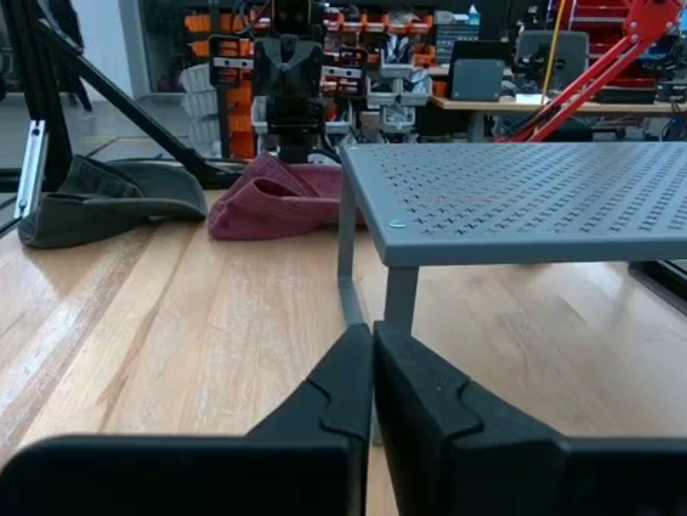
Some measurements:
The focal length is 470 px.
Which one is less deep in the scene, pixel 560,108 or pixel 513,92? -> pixel 560,108
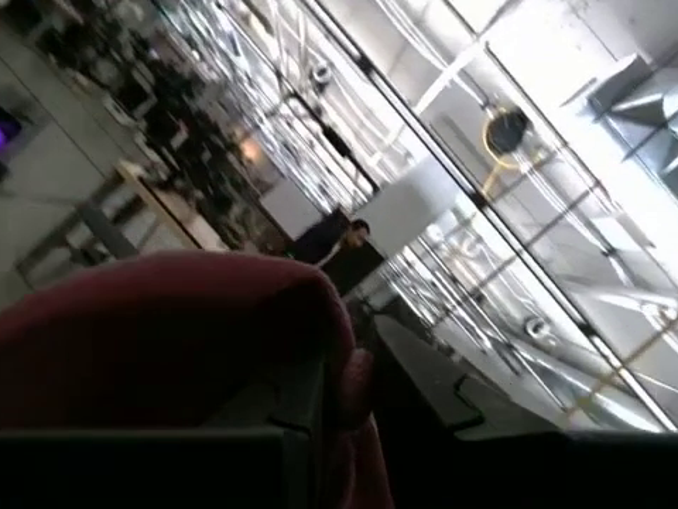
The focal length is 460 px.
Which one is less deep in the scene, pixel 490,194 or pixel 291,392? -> pixel 291,392
